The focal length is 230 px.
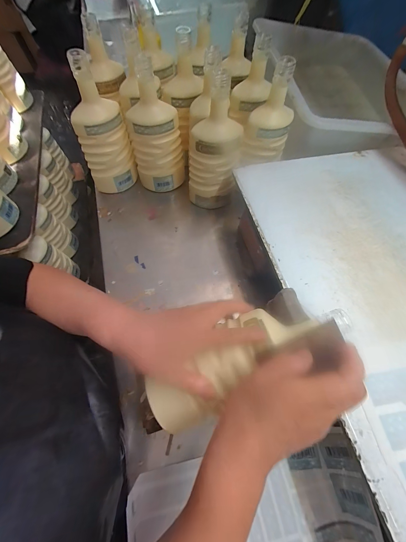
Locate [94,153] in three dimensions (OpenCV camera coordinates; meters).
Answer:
(-0.222, -0.239, 0.463)

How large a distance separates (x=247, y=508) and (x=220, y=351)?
0.440 ft

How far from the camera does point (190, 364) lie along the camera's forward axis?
10.05 inches

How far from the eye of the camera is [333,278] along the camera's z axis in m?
0.35

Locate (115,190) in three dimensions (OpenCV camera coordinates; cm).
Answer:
(-21.3, -19.6, 55.3)

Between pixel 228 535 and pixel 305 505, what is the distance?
0.20 meters

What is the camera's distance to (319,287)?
1.113 feet

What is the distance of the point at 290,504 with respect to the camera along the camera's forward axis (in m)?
0.32

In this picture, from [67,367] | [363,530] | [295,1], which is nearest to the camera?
[67,367]

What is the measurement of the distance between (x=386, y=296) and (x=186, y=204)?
0.44 m

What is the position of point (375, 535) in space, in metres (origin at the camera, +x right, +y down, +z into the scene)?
(0.213, 0.326, 0.279)

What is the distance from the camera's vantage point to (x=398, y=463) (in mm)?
242

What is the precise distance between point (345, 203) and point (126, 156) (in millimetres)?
464

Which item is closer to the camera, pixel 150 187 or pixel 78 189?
pixel 150 187

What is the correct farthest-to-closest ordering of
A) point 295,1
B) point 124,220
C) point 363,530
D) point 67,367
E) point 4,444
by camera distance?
point 295,1 > point 124,220 > point 363,530 > point 67,367 > point 4,444

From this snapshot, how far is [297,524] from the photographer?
310 millimetres

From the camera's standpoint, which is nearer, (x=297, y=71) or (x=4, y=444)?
(x=4, y=444)

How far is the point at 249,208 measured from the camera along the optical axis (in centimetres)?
40.8

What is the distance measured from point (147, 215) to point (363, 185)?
0.46 m

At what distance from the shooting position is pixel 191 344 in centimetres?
26.0

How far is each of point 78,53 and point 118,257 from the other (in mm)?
334

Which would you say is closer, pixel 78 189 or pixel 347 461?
pixel 347 461

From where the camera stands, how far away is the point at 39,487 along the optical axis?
0.615ft
